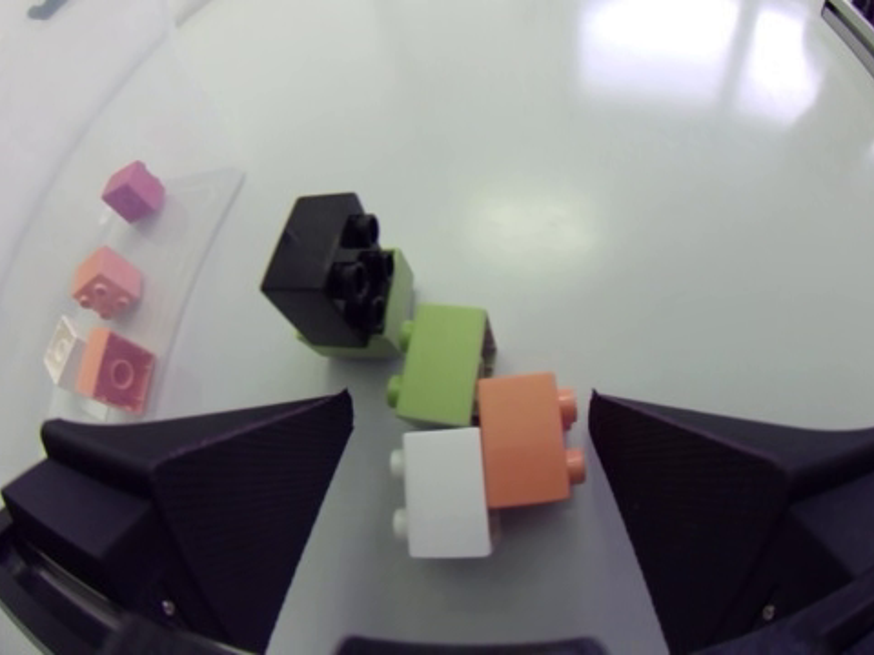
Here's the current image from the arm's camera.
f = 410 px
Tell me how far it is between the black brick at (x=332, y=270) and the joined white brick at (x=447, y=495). 2.3 inches.
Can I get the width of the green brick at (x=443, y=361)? 0.8 inches.
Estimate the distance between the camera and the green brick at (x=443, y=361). 4.1 inches.
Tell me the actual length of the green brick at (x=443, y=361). 1.2 inches.
